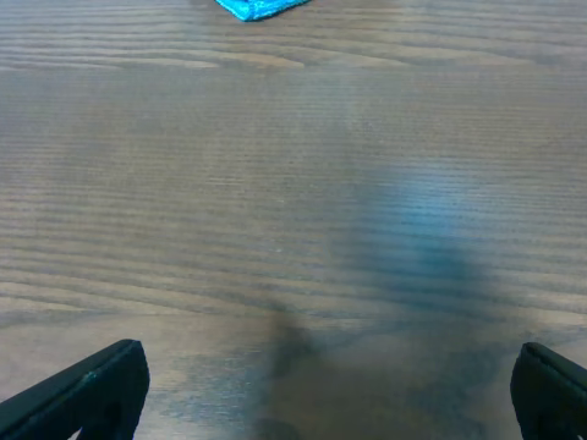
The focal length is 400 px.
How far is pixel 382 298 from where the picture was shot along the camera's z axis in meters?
0.19

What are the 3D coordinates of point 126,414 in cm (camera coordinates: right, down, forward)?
(-3.7, 4.3, 9.0)

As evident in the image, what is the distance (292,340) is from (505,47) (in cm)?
24.8

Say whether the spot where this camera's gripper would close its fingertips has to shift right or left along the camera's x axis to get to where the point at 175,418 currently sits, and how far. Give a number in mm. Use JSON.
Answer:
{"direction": "left", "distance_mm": 57}

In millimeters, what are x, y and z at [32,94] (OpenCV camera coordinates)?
(-185, -89, 296)

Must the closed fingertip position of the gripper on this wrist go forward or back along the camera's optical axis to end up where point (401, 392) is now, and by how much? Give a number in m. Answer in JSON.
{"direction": "forward", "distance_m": 0.072}

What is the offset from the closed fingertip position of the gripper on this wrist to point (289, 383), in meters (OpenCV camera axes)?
(-0.009, 0.038, 0.080)

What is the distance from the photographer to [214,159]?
24.5cm

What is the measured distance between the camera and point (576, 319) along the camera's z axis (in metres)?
0.17

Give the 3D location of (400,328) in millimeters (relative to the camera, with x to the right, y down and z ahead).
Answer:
(50, 50, 181)

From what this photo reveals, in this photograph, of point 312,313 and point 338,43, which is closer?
point 312,313

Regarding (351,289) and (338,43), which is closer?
(351,289)

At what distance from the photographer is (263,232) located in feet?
0.71

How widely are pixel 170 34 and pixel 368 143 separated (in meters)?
0.19

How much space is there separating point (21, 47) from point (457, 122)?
0.34m

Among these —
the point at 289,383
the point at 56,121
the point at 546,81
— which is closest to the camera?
the point at 289,383

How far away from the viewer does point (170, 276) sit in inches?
8.22

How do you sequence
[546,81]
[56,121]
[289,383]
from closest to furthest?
[289,383] → [546,81] → [56,121]

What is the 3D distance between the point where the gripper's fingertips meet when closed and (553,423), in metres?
0.05

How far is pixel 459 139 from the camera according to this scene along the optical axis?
231mm

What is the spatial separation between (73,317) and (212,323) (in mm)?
70

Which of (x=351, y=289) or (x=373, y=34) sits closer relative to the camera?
(x=351, y=289)

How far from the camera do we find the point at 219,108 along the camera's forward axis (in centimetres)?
26.8

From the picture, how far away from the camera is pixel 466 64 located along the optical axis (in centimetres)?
26.3

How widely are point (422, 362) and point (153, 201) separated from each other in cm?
16.8

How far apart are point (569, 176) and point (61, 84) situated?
0.34 meters

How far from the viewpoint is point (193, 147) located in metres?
0.25
